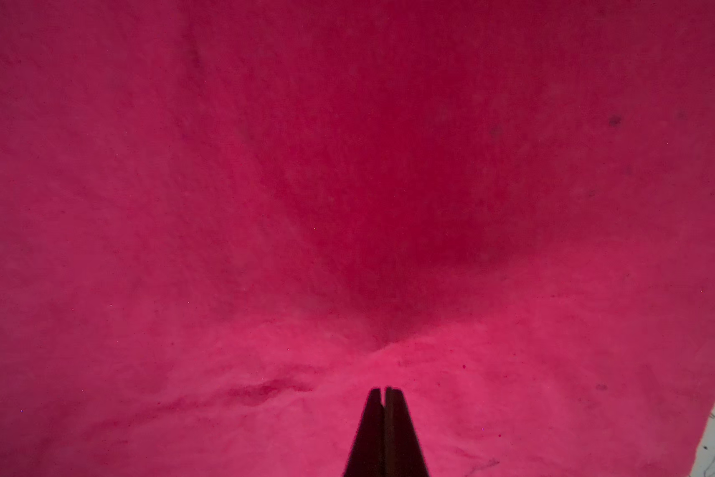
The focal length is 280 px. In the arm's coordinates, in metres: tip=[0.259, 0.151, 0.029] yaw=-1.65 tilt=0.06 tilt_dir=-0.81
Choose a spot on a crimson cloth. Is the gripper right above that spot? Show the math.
Crimson cloth: at (470, 204)
Where the gripper would land: (387, 357)
Error right in the picture ~ 0.026 m
Error up in the picture ~ 0.060 m
Picture right, in the arm's axes = (cos(yaw), sin(yaw)) = (cos(-1.65), sin(-1.65)) = (-0.079, -0.997)
Picture up, in the arm's axes = (-sin(yaw), cos(yaw)) = (0.997, -0.079)
Move = error right * picture right + error up * picture up = 0.026 * (-0.079, -0.997) + 0.060 * (0.997, -0.079) = (0.058, -0.031) m
Goal = tip + move = (0.259, 0.151) + (0.058, -0.031) = (0.317, 0.120) m
Length of the move = sqrt(0.058**2 + (-0.031)**2) = 0.066 m
Lined up (within 0.02 m)? 0.066 >= 0.02, so no
